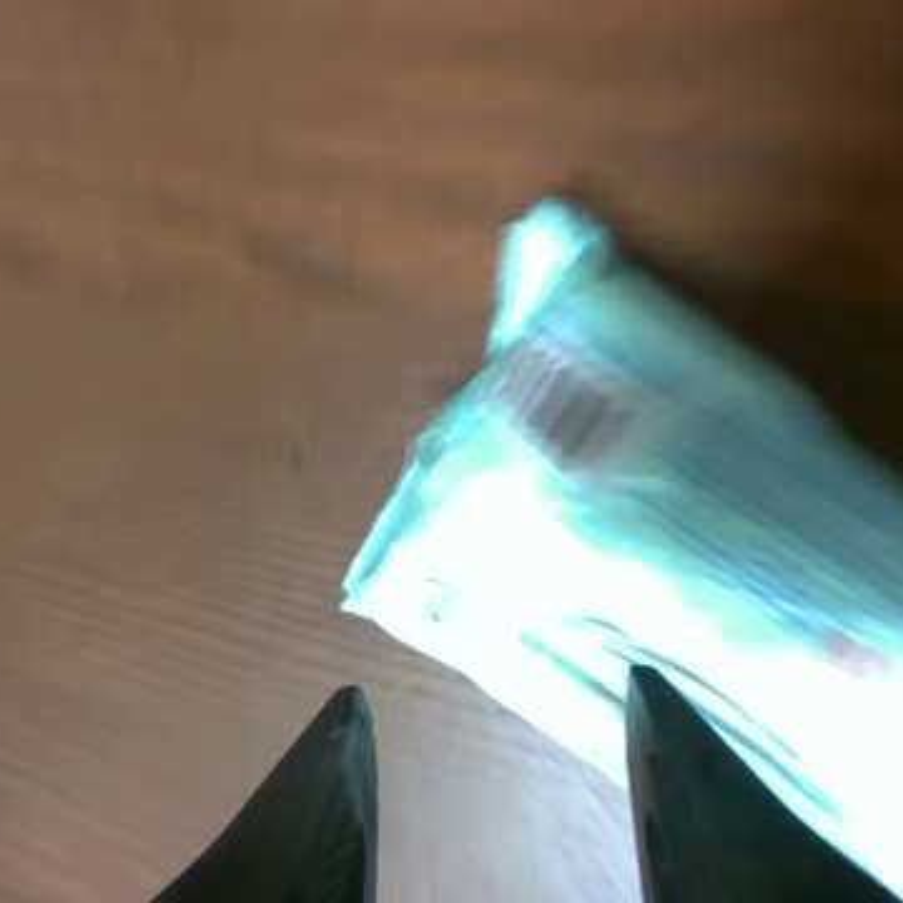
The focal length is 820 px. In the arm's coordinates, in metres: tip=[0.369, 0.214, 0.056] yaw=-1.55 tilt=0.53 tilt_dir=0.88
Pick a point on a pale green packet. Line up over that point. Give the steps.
Pale green packet: at (640, 515)
Spot straight below the gripper: (581, 637)
Offset right in the image ≈ 0.010 m
Offset up in the image ≈ 0.022 m
Image right, in the arm's axes = (cos(yaw), sin(yaw)) = (cos(-1.55), sin(-1.55)) = (0.021, -1.000)
Image up, in the arm's axes = (-sin(yaw), cos(yaw)) = (1.000, 0.021)
Move = offset right × image right + offset up × image up = 0.010 × (0.021, -1.000) + 0.022 × (1.000, 0.021) = (0.022, -0.010) m
Goal = tip + move = (0.369, 0.214) + (0.022, -0.010) = (0.391, 0.204) m
Length of the move = √(0.022² + (-0.010)²) = 0.024 m
Lined up already (within 0.02 m)? 0.024 ≥ 0.02, so no
